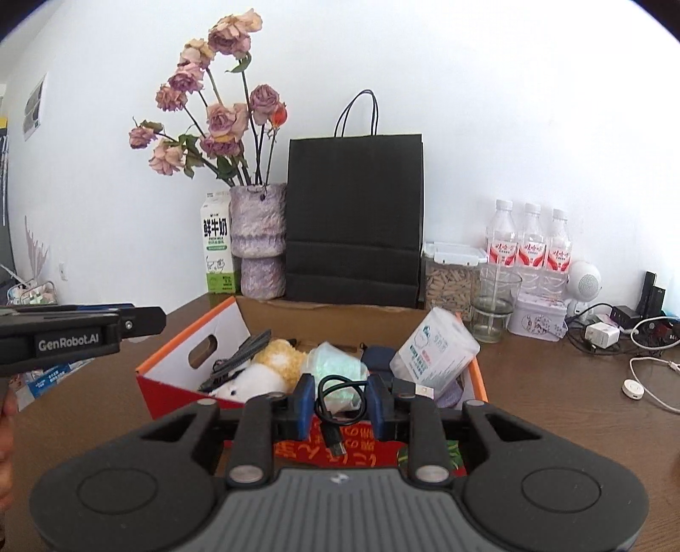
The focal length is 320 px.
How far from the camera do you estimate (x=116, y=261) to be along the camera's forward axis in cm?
94.0

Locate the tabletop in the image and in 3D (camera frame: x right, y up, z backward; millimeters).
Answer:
(553,382), at (295, -106, -359)

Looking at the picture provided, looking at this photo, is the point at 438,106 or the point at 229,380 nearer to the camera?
the point at 229,380

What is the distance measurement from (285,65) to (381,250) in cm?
49.8

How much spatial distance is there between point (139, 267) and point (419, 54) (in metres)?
1.018

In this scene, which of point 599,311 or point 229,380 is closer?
point 229,380

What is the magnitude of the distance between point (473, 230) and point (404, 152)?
0.225 metres

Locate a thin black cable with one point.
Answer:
(336, 397)

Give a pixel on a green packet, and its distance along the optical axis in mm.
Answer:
(338, 361), 276 mm

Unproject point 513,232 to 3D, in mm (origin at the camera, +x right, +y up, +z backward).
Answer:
(324, 139, -520)

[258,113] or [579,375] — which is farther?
[258,113]

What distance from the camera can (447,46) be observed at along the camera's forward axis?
0.458 metres

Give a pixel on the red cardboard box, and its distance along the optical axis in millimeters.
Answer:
(179, 370), 325 millimeters

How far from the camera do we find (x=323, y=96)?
0.573 metres

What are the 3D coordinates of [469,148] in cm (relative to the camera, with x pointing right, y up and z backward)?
(25.3, 31.2, -53.1)

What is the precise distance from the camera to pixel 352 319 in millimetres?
441

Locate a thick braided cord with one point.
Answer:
[238, 357]

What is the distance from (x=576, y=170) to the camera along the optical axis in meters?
0.469

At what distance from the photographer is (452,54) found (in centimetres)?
46.3

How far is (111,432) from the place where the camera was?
26.9 cm

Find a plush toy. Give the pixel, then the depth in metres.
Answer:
(264, 370), 0.312 metres

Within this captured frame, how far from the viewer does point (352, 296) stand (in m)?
0.588

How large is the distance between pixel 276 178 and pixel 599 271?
757mm
